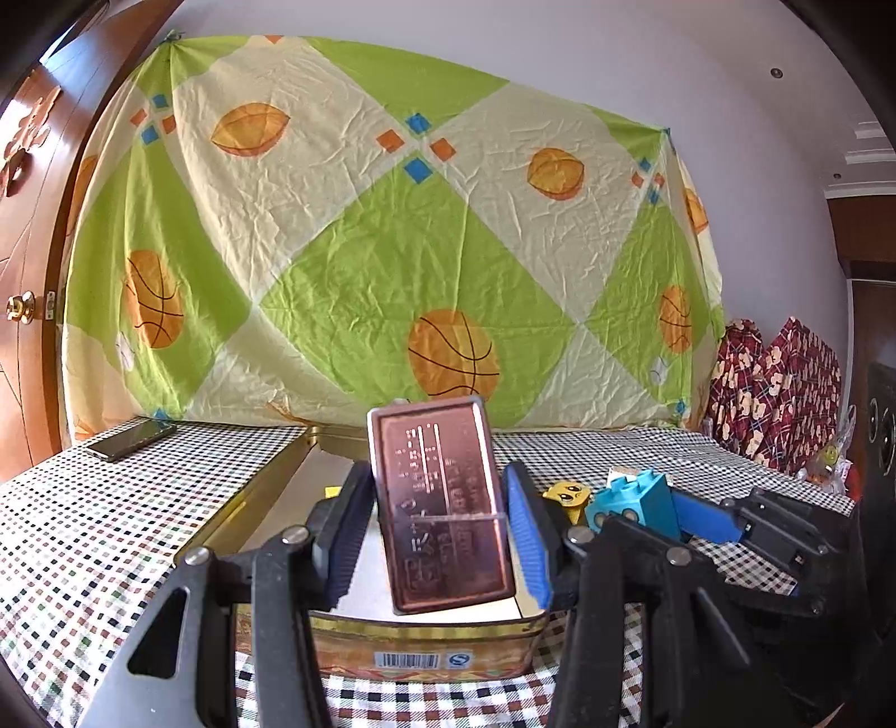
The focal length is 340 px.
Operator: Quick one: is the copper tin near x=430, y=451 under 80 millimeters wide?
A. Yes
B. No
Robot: A
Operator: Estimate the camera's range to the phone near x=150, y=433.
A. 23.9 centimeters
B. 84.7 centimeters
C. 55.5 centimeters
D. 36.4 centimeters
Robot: D
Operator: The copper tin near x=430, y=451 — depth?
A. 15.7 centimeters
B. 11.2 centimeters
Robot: B
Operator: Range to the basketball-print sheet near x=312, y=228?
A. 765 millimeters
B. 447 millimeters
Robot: B
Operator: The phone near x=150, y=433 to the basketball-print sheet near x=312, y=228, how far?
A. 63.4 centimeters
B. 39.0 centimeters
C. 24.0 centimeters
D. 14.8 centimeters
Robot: B
